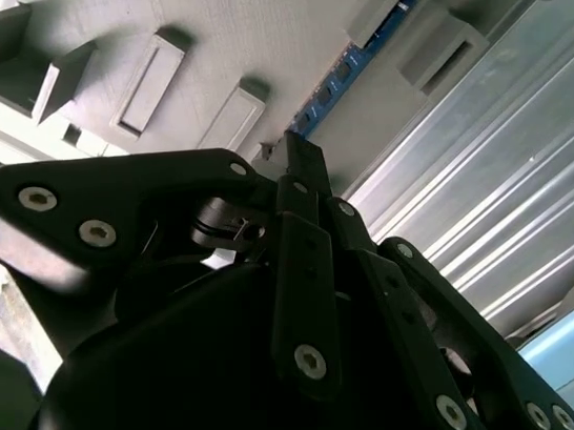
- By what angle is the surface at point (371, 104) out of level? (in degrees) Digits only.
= 0
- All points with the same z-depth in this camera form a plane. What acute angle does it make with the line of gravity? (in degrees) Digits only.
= 54
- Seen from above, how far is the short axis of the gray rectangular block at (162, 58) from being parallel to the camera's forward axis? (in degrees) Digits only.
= 55
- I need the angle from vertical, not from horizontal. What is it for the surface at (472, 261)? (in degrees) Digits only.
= 89
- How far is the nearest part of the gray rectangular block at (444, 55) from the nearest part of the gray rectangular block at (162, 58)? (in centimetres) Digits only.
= 10.6
